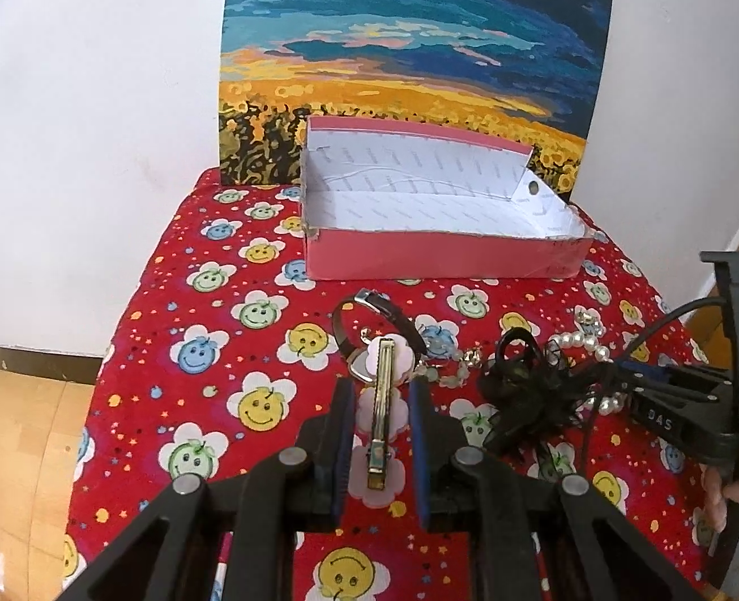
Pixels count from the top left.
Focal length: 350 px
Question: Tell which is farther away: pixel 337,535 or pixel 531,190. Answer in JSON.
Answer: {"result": "pixel 531,190"}

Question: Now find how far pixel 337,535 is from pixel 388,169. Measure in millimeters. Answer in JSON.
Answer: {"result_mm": 363}

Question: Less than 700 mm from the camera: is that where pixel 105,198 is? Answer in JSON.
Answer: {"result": true}

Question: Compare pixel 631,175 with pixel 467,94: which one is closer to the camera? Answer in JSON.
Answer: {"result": "pixel 467,94"}

